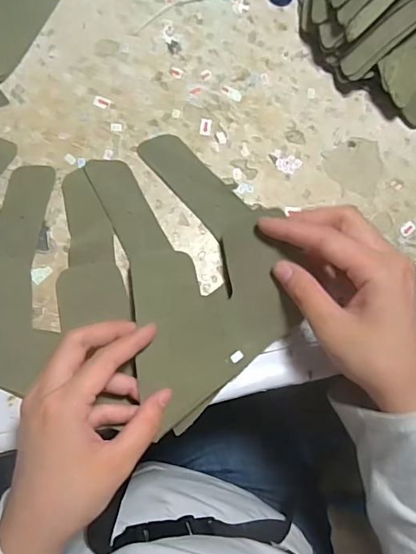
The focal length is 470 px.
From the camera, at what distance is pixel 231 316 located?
1.038 feet

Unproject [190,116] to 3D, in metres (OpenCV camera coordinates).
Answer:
(-0.014, -0.108, 0.352)

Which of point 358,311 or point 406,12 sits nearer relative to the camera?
point 358,311

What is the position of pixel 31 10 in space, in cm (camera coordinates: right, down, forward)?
(-12.4, -18.0, 35.3)

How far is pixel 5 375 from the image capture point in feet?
0.974

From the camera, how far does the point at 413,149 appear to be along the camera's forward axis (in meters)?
0.367

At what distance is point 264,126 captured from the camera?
35.8cm

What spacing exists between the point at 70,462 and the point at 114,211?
0.171 m

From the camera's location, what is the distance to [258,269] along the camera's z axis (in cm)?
31.7

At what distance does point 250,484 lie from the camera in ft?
1.516

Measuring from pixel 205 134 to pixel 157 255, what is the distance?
93 millimetres

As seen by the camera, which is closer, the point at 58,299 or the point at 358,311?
the point at 358,311

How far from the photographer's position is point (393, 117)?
14.58 inches

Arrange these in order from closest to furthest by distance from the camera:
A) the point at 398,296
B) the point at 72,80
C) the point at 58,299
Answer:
the point at 398,296 < the point at 58,299 < the point at 72,80

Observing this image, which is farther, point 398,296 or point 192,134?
point 192,134

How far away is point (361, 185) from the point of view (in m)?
0.358

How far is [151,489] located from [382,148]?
325mm

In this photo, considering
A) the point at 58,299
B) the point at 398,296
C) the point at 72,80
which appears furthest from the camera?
the point at 72,80

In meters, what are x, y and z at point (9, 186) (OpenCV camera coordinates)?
(-0.136, -0.059, 0.324)

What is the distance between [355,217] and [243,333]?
0.320ft

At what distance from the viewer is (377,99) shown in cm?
37.1

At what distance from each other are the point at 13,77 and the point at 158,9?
4.44 inches

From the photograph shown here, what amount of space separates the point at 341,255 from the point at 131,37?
21.6 centimetres
